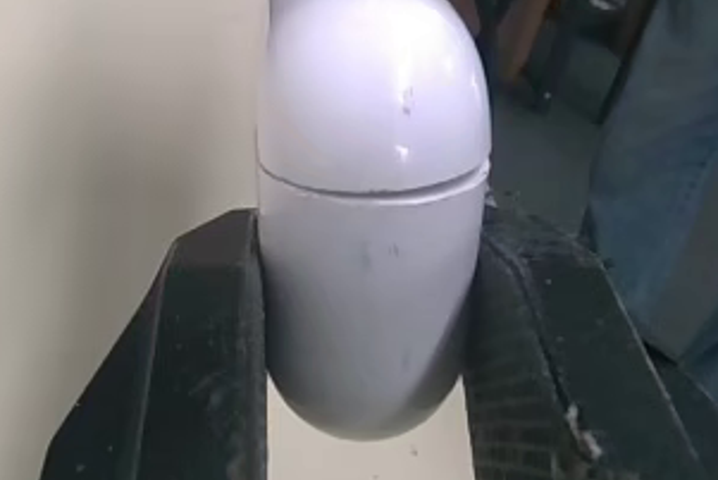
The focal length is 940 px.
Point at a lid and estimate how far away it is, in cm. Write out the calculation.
Position in the image: (370, 103)
Edges: (265, 62), (480, 62)
Apparent size = 480 - 265 = 215 px
Real size ≈ 1.9 cm
Distance = focal length · real size / apparent size = 940 · 1.9 / 215 = 8.3 cm
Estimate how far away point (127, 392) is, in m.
0.07
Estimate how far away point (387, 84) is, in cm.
7.7
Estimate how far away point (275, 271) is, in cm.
8.1
